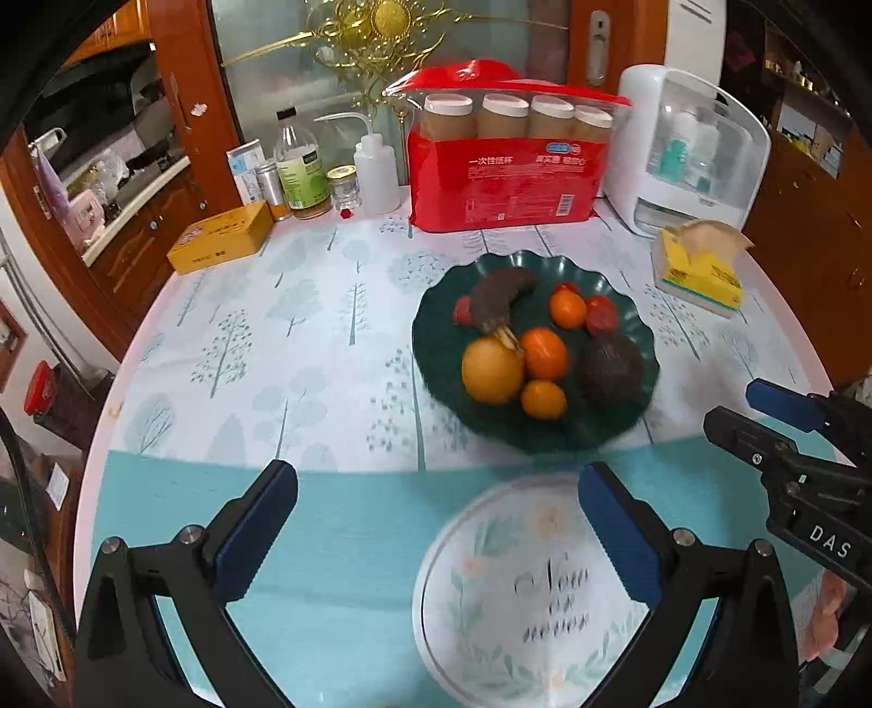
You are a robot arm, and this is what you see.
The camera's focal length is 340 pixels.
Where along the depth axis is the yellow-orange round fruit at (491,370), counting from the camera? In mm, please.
Around 252 millimetres

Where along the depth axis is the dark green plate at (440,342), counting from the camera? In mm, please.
Around 311 millimetres

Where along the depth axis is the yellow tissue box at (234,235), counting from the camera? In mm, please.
Around 419 millimetres

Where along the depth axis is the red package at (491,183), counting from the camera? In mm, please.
Around 371 millimetres

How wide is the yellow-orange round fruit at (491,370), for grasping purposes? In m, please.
Around 0.048 metres

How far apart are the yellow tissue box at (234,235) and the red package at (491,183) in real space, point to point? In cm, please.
Around 38.2 centimetres

